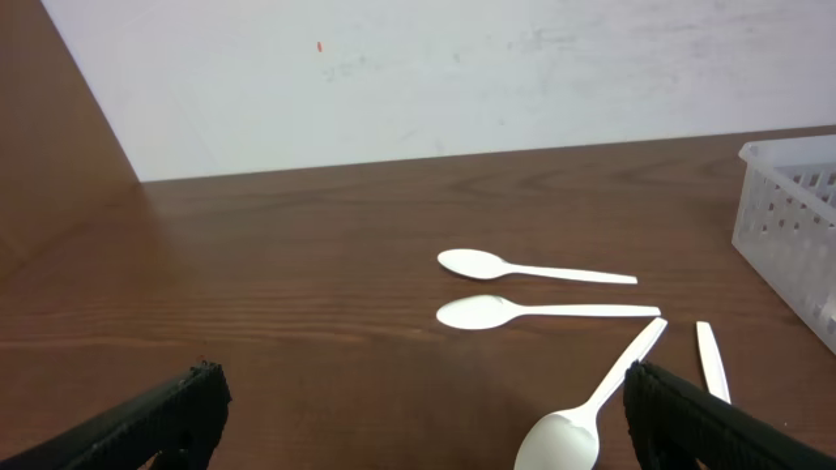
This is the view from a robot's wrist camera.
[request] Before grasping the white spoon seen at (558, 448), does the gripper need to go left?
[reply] No
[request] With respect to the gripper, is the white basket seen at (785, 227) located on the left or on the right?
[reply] right
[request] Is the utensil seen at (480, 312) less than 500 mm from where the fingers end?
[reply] Yes
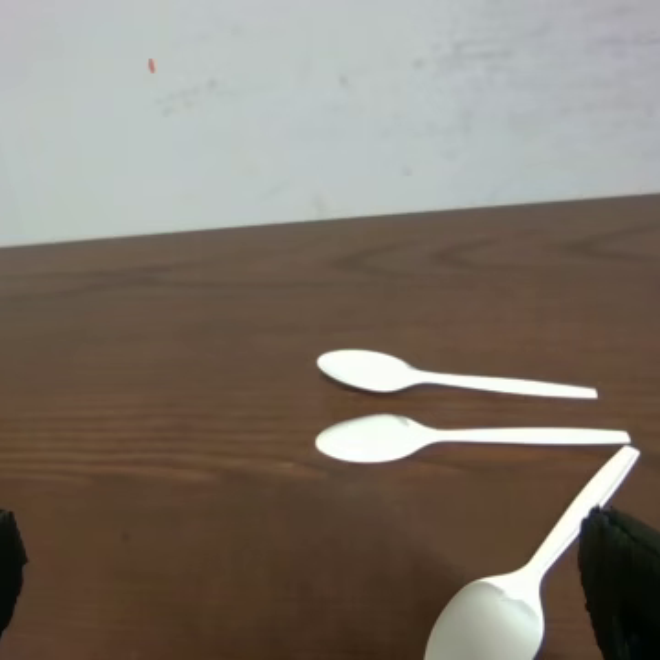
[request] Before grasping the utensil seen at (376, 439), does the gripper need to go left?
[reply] No
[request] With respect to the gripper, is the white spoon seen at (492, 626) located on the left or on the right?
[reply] right
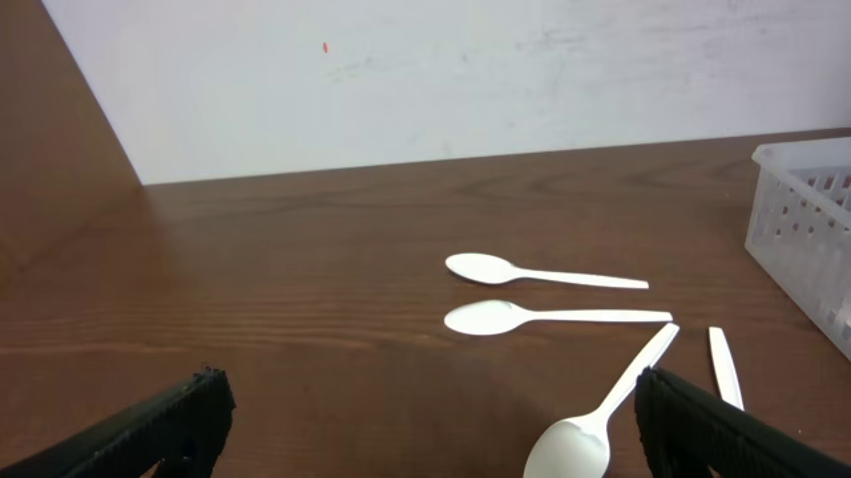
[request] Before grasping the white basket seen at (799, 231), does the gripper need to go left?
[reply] No
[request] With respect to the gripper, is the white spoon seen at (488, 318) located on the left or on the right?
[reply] right
